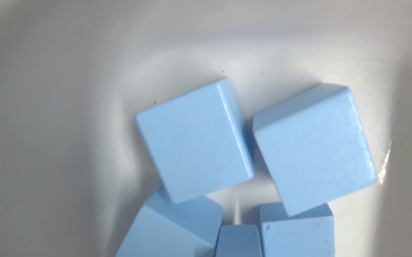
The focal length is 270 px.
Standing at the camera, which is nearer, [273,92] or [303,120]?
[303,120]

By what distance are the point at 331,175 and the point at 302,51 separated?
43 mm

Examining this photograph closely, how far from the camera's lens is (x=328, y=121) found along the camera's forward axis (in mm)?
75

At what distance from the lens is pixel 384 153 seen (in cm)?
10.0

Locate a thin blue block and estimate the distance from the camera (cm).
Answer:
(237, 254), 8.2 cm

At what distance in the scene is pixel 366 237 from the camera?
0.109 m

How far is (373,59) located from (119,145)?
4.01 inches

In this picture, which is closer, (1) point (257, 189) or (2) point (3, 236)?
(2) point (3, 236)

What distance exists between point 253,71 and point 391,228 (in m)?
0.088

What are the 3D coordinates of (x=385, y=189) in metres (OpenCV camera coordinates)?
(0.076, 0.024, 0.103)

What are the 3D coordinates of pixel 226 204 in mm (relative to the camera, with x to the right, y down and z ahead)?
(10, 32, 117)

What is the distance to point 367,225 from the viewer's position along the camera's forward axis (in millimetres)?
108

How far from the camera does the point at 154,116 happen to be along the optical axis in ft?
0.277

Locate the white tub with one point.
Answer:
(29,113)

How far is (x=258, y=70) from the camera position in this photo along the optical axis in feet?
0.327

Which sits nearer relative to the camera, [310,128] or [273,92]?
[310,128]

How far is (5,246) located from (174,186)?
0.140 feet

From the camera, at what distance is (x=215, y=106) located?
0.080 metres

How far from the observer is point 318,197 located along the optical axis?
80mm
